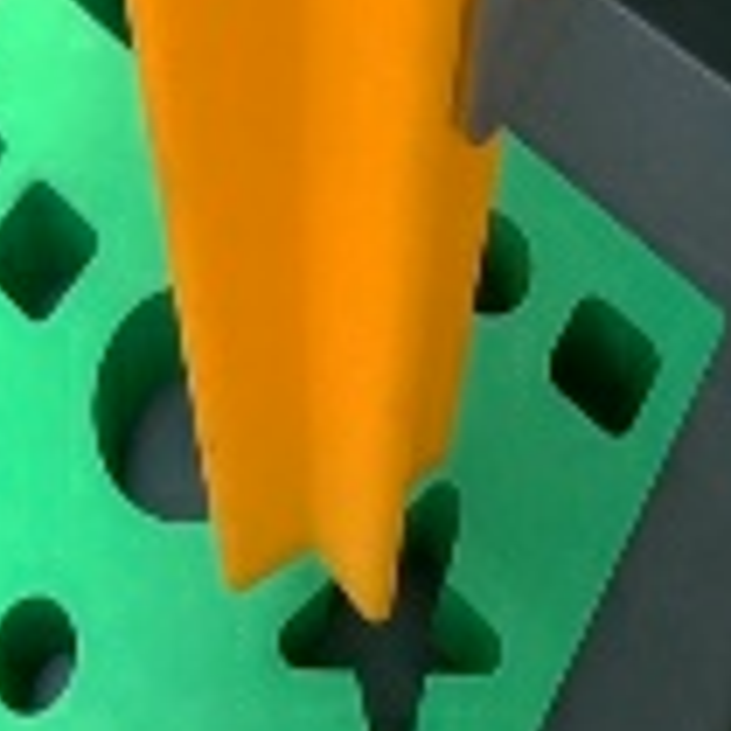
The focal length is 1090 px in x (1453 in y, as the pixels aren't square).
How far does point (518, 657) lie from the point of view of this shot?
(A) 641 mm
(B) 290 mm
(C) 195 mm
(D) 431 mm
B
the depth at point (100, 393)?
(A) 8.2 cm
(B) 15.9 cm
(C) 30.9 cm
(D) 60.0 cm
C
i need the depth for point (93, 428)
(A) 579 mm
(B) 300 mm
B
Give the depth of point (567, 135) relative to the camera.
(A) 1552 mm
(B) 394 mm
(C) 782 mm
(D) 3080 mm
B
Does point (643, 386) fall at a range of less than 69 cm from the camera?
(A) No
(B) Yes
B
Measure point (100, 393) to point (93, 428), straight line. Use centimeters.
1.1 cm
